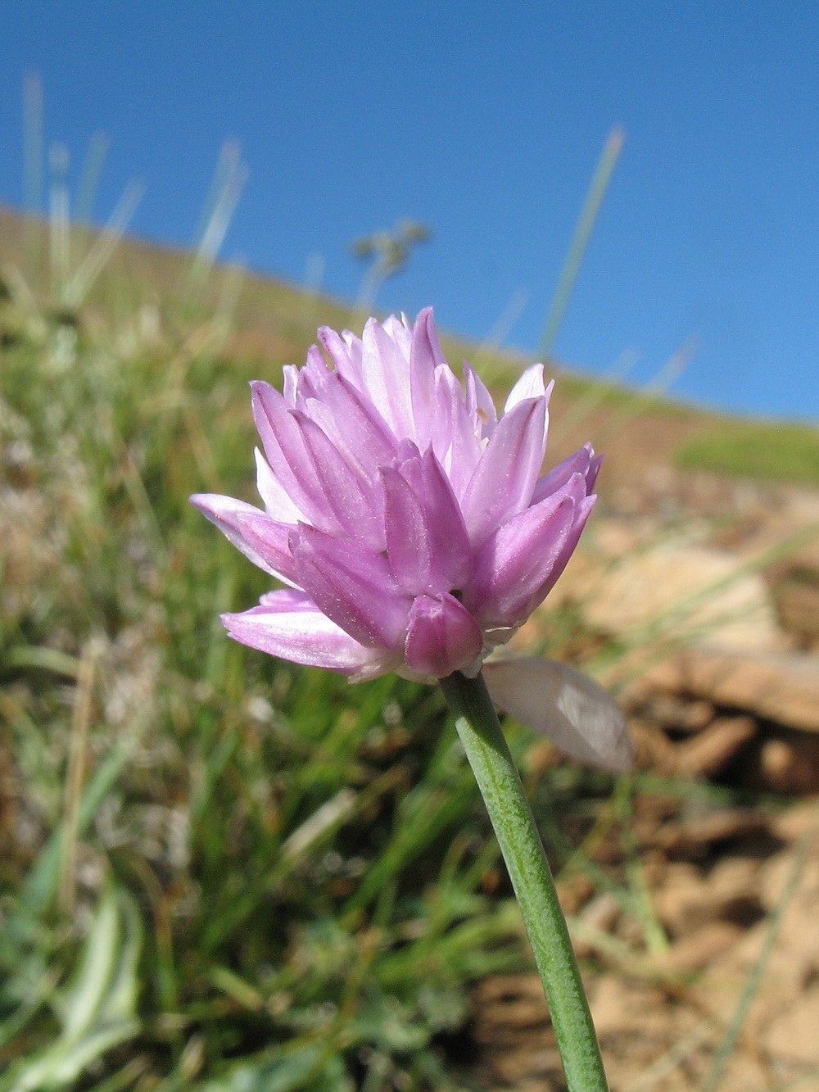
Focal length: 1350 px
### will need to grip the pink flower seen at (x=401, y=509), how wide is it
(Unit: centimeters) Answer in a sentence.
In reality, the pink flower seen at (x=401, y=509) is 2.8 cm wide.

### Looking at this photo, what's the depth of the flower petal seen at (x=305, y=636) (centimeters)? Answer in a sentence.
The estimated depth of the flower petal seen at (x=305, y=636) from the camera is 9.9 cm.

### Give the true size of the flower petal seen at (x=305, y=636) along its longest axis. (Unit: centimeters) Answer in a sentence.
A ruler laid along the flower petal seen at (x=305, y=636) would read about 1.3 cm.

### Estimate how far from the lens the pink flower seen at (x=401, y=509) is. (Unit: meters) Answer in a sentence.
Relative to the camera, the pink flower seen at (x=401, y=509) sits at a depth of 0.093 m.

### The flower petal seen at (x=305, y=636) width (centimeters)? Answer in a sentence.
The width across the flower petal seen at (x=305, y=636) works out to 0.4 cm.

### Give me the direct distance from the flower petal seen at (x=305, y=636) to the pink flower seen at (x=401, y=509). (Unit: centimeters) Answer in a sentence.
The straight-line distance between the flower petal seen at (x=305, y=636) and the pink flower seen at (x=401, y=509) is 1.3 cm.

